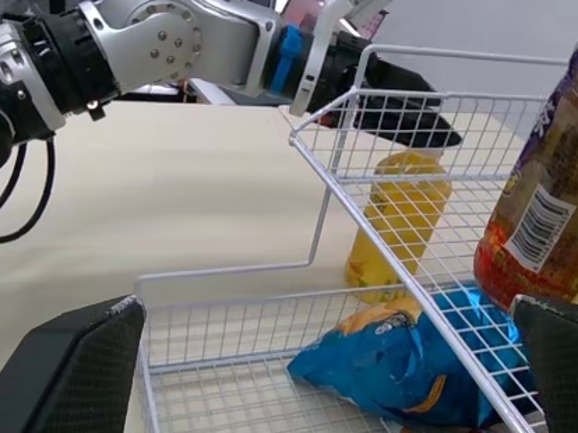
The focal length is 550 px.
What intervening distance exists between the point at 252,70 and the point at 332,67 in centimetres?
5.5

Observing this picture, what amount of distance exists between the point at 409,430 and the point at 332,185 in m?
0.159

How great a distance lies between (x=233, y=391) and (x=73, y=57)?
0.228 metres

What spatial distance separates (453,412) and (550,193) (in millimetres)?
139

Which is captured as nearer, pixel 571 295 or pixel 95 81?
pixel 571 295

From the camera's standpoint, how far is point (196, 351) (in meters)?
0.374

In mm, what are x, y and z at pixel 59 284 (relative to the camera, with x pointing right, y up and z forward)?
(-172, -51, 409)

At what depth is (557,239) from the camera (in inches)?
8.81

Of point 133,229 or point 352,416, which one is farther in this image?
point 133,229

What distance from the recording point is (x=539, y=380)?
94 millimetres

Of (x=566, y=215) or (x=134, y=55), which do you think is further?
(x=134, y=55)

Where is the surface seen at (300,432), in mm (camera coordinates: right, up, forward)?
(8, -135, 333)

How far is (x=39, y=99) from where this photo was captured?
331 mm

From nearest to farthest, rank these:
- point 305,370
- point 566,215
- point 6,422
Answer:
point 6,422 → point 566,215 → point 305,370

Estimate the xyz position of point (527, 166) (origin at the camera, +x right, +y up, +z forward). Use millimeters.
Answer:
(103, 21, 238)

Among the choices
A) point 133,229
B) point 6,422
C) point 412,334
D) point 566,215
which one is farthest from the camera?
point 133,229

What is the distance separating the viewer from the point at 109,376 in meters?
0.082

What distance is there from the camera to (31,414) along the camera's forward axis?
61mm

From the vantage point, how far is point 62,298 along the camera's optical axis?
0.397 metres

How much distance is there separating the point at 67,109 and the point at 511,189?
26.4cm

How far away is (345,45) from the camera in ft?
1.242

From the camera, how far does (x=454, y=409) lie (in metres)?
0.293

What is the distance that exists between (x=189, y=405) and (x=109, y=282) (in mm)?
130
